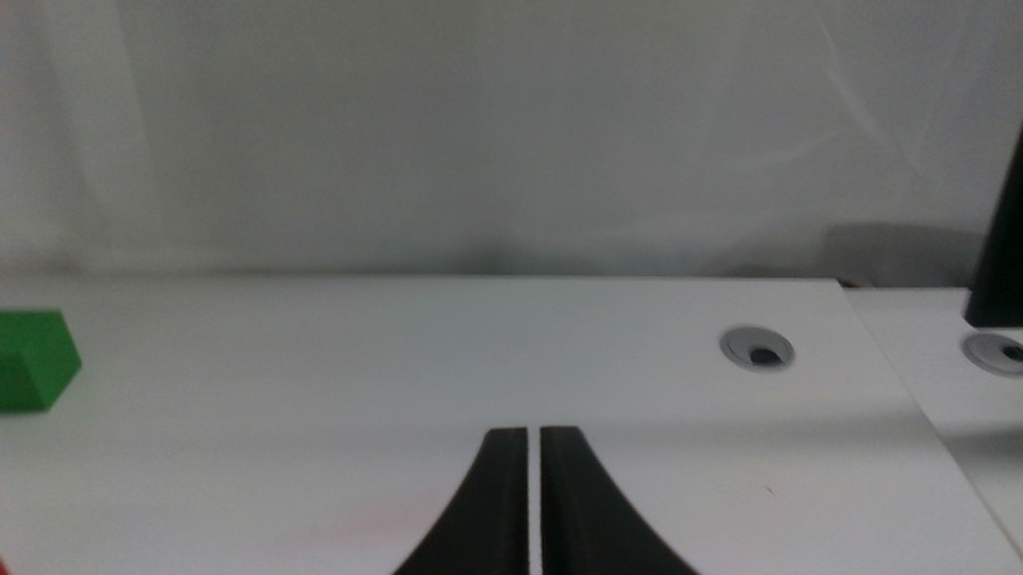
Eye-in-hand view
Can you confirm whether the round grey grommet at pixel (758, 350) is narrower than 3 centimetres? Yes or no?
no
Which horizontal direction does the round grey grommet take toward the green cube at pixel (40, 361) in this image, right or left?
left
